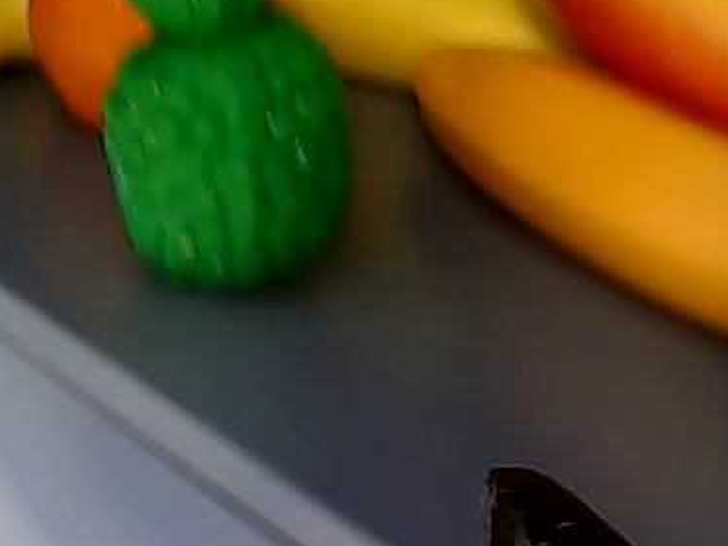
> From where this photo was taken, how far away is the point at (x=190, y=216), in m?
about 0.20 m
> camera to the point at (x=173, y=468) distance pls
Use m.
about 0.21 m
> Could you check if the point at (x=437, y=486) is closer to the camera than 0.1 m? (yes/no)
no
> depth of the point at (x=222, y=384)
Use m.
about 0.20 m
> Is the point at (x=114, y=200) nearer the camera than the point at (x=623, y=370) is? (yes/no)
no
> Camera-to-point at (x=697, y=235) range, in m?
about 0.21 m
> In three-dimensional space, how far apart are the point at (x=173, y=468) and the point at (x=190, y=216), in m?
about 0.04 m
> I'm wondering how far the point at (x=437, y=486) is from the point at (x=697, y=235). Use m.
about 0.06 m
